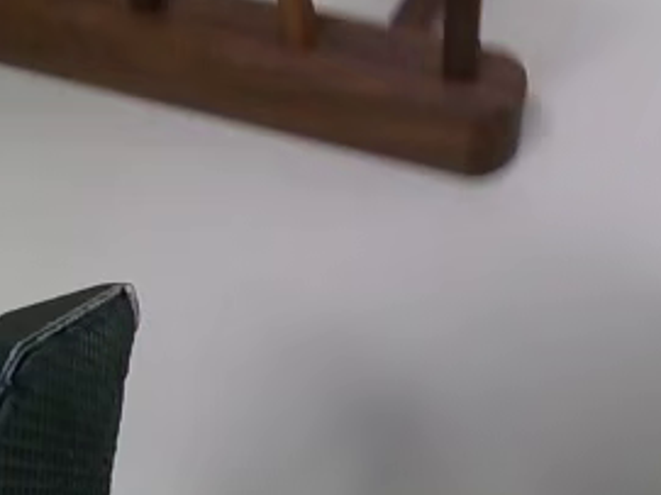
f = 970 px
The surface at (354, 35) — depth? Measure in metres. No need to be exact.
about 0.21 metres
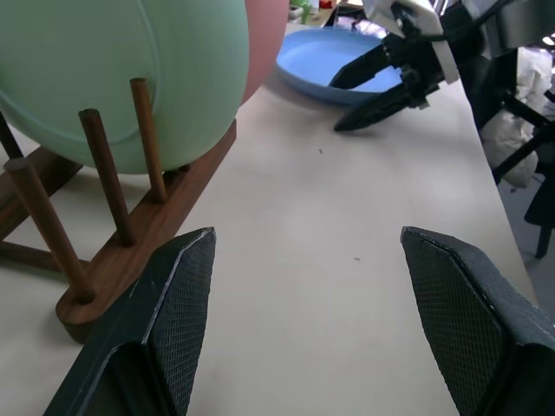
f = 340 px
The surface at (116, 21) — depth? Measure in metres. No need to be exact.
about 0.16 metres
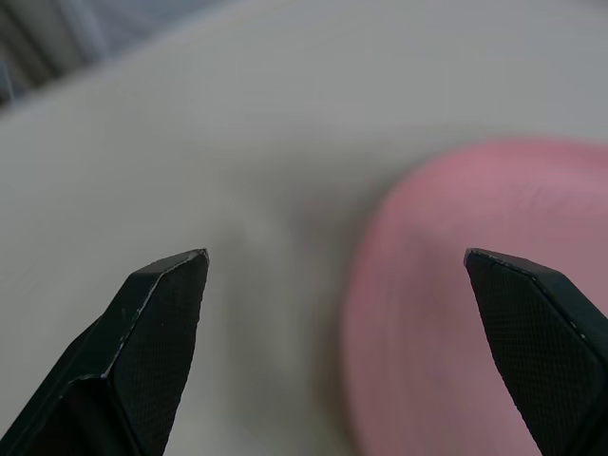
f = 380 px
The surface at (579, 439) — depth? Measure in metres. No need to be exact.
about 0.06 metres
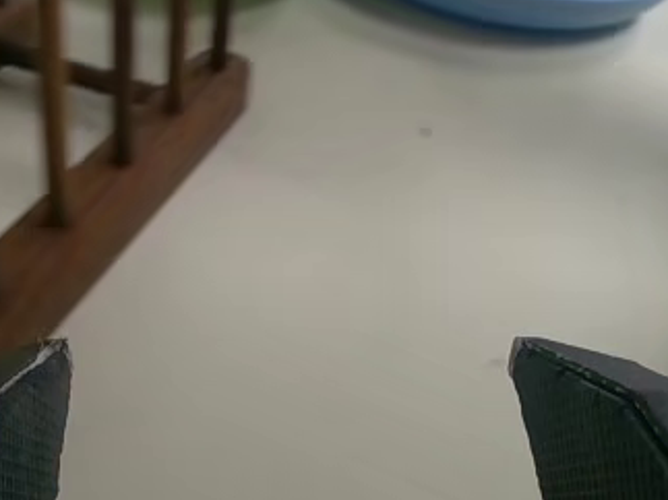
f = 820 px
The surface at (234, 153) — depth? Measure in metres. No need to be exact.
about 0.32 metres
